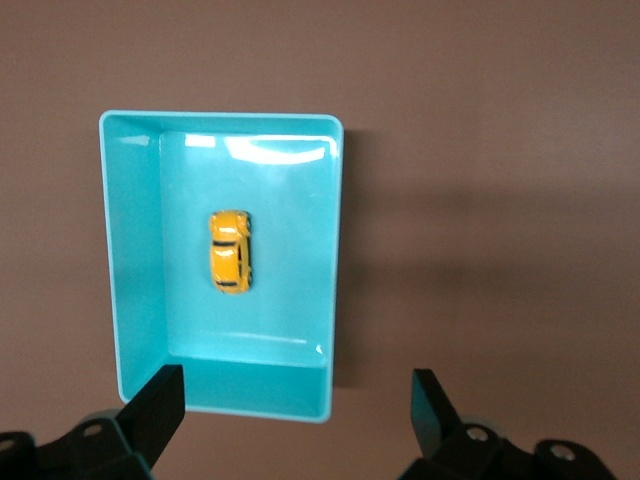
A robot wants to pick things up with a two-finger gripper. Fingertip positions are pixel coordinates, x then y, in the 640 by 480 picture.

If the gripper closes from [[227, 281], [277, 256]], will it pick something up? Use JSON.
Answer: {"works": false, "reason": "finger_hits_object"}

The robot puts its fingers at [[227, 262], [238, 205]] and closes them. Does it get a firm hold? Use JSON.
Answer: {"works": false, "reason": "finger_hits_object"}

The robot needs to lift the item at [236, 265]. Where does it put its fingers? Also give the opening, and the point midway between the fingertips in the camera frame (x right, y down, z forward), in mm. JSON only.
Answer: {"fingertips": [[201, 249], [266, 256]], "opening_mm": 84, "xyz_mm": [-113, 10, 488]}

